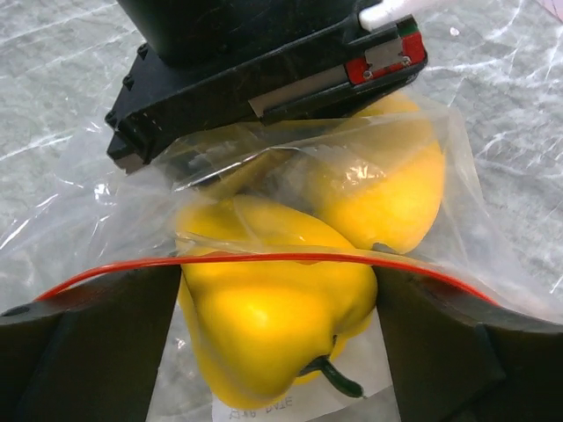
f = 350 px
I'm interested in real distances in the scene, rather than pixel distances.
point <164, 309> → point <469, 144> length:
20 cm
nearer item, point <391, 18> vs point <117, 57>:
point <391, 18>
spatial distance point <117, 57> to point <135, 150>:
19 cm
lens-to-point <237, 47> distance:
9 cm
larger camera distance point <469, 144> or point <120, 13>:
point <120, 13>
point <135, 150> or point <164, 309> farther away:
point <164, 309>
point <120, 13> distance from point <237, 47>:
23 cm
